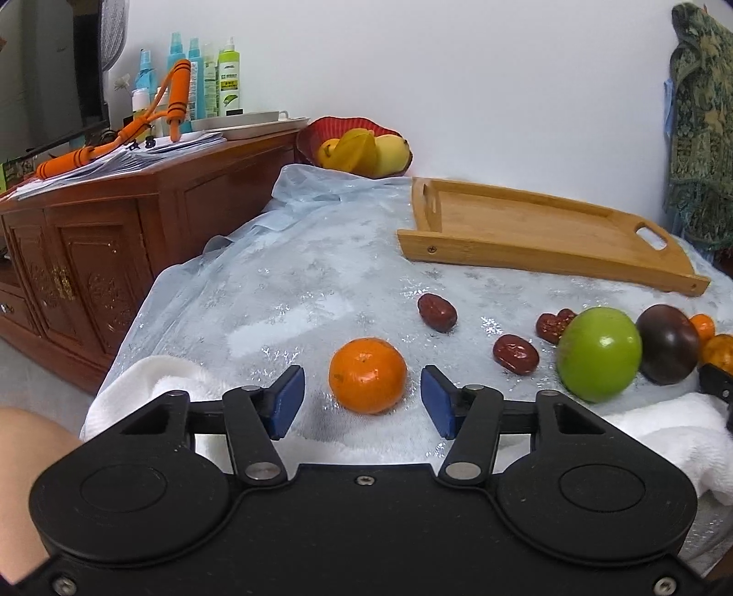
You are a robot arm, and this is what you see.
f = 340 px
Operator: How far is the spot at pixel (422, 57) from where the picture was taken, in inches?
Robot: about 24.5in
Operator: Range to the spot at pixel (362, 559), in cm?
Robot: about 4.0cm
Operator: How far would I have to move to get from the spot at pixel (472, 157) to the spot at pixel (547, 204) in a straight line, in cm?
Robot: about 29.0cm
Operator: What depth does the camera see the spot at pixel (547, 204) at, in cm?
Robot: about 48.3cm
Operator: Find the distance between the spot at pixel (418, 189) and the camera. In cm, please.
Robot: about 38.5cm
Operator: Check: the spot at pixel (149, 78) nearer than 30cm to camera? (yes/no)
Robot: no
